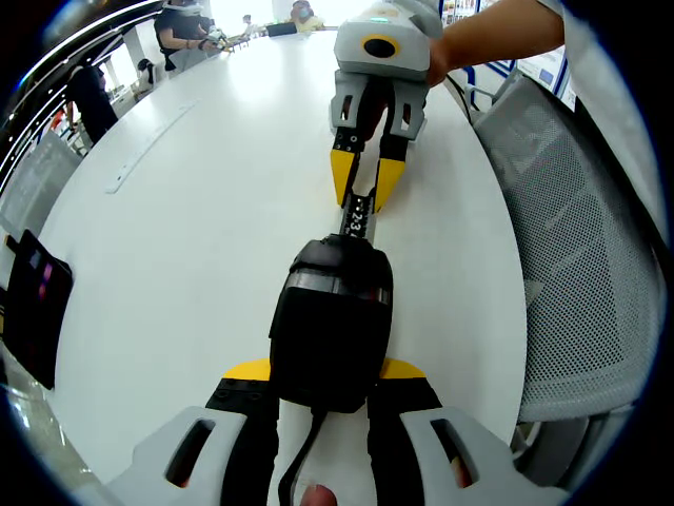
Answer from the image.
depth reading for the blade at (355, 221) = 0.185 m
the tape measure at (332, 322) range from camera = 0.069 m
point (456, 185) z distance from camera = 0.221 m
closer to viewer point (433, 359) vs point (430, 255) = point (433, 359)
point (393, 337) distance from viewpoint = 0.153 m
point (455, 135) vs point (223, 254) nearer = point (223, 254)
